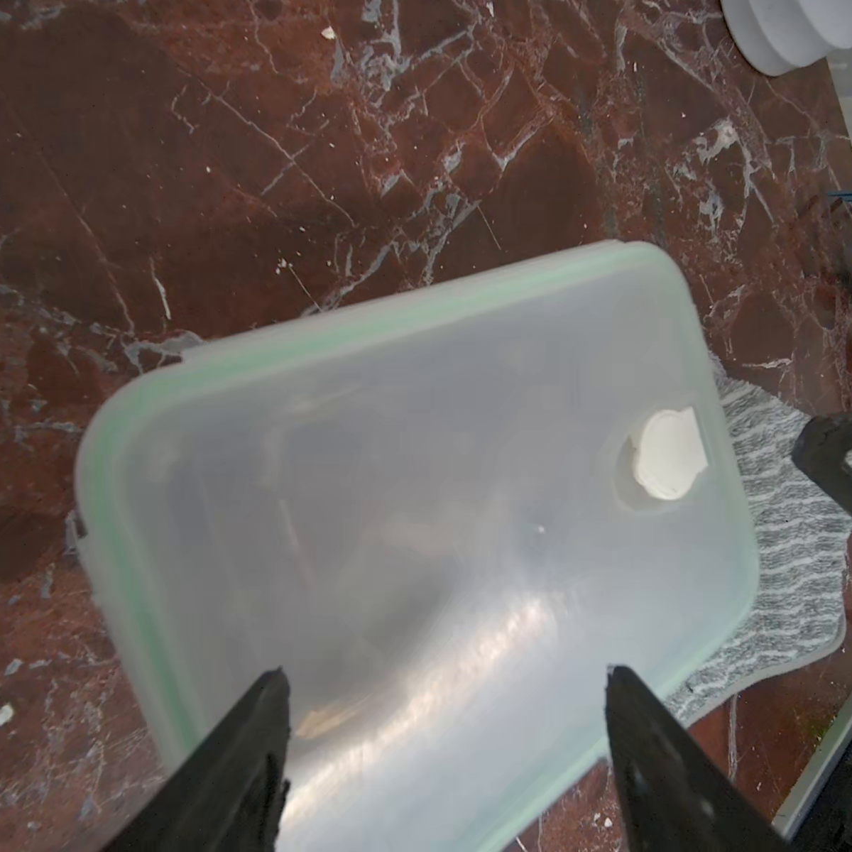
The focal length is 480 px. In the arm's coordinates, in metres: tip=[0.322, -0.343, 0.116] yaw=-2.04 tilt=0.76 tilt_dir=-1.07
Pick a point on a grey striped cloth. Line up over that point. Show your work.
Grey striped cloth: pixel (791, 631)
Going straight down, the gripper lands at: (324, 596)
Error right in the image ~ 0.287 m
Error up in the image ~ -0.045 m
Image right, in the arm's axes = (cos(yaw), sin(yaw)) = (cos(-2.04), sin(-2.04)) = (-0.452, -0.892)
Image up, in the arm's axes = (-sin(yaw), cos(yaw)) = (0.892, -0.452)
Move = error right * image right + error up * image up = 0.287 * (-0.452, -0.892) + (-0.045) * (0.892, -0.452) = (-0.170, -0.236) m
Goal = tip + move = (0.322, -0.343) + (-0.170, -0.236) = (0.152, -0.579) m
Length of the move = sqrt((-0.170)**2 + (-0.236)**2) = 0.291 m
Lined up already (within 0.02 m)? 0.291 >= 0.02, so no
